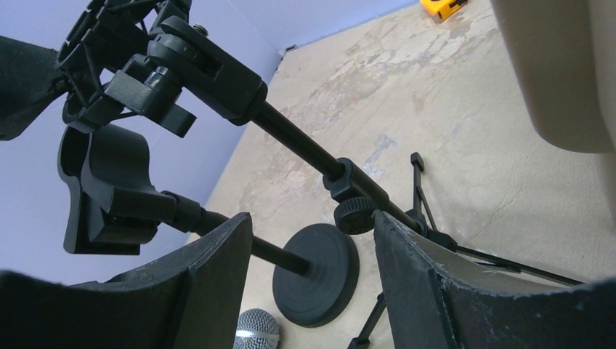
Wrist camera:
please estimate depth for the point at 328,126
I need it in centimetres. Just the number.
46.2
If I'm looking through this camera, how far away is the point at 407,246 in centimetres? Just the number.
10.4
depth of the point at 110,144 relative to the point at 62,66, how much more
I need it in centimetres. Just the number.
5.7
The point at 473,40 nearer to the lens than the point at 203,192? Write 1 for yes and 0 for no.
1
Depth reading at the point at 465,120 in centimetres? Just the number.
31.5
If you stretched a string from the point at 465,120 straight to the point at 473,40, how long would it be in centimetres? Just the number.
11.4
